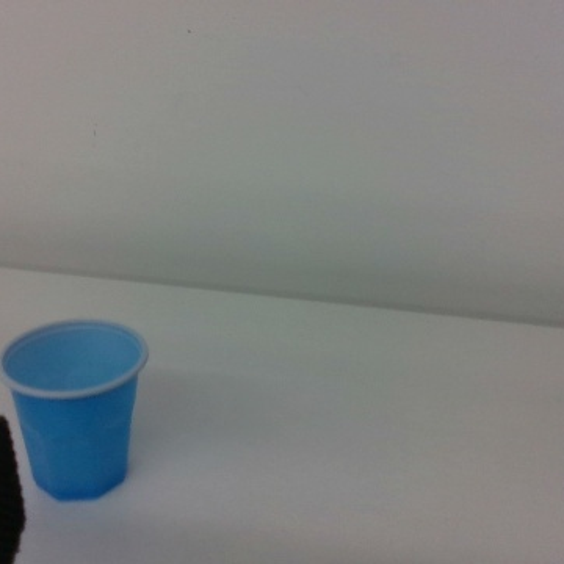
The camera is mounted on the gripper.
Looking down the gripper's axis, the fingertips are behind the cup by ten inches.
The lateral move that lines the hand up with the cup is five inches left.
